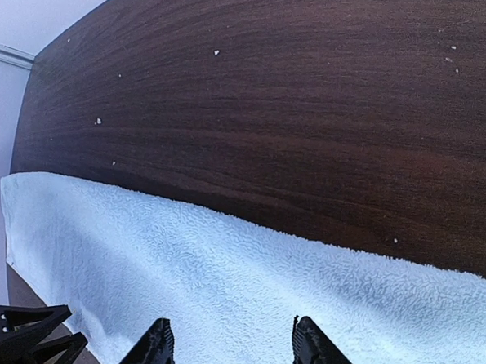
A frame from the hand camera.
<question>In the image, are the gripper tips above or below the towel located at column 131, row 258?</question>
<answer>below</answer>
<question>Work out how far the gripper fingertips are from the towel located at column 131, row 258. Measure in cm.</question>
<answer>11.1</answer>
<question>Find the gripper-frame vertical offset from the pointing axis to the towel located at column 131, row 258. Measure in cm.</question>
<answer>down by 3.2</answer>
